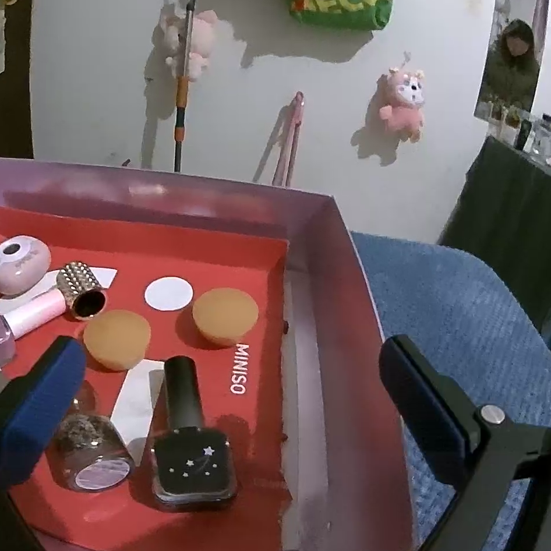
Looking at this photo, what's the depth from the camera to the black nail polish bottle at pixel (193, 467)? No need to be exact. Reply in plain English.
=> 12 cm, roughly.
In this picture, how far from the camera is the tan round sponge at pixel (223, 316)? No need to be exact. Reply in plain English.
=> 20 cm from the camera.
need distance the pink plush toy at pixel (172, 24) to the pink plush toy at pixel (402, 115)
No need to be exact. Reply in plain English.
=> About 82 cm, straight-line.
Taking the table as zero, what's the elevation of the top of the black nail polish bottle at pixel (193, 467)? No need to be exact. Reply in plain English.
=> Its top is 2 cm up.
